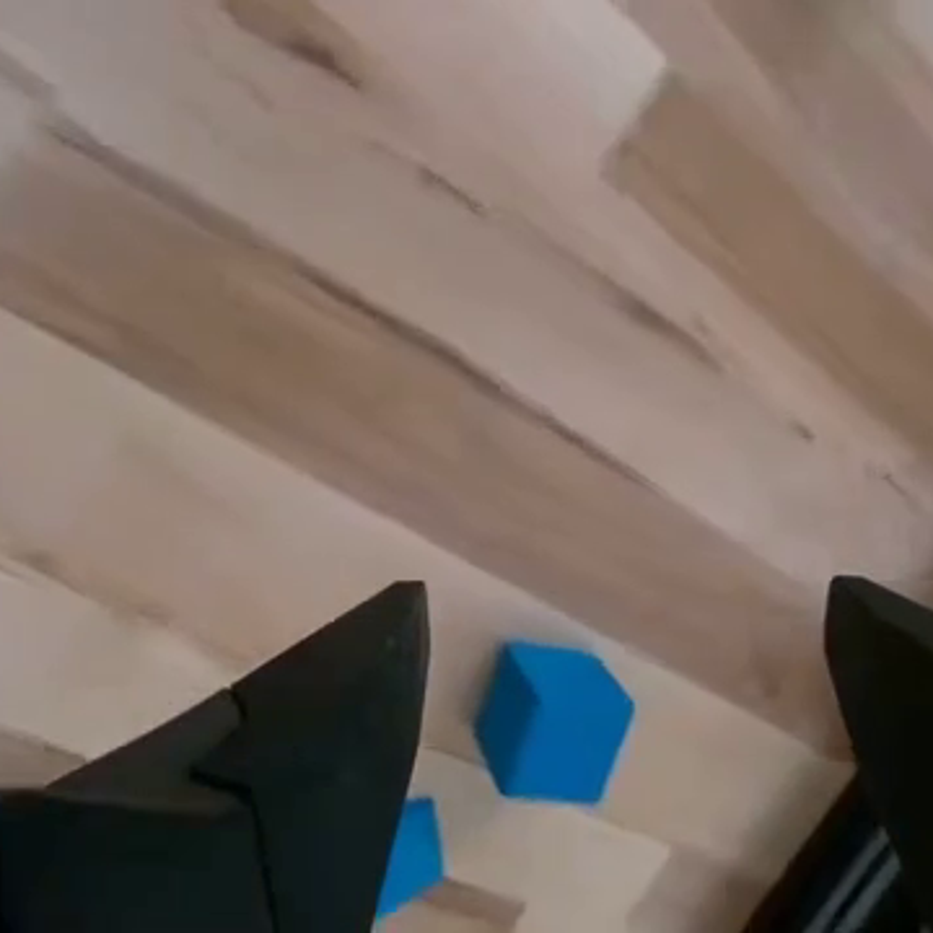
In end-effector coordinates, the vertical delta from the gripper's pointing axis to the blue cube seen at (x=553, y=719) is 7.9 centimetres down.
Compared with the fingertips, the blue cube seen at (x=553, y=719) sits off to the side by 1.2 centimetres left.
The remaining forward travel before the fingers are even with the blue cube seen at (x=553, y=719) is 8.3 centimetres.
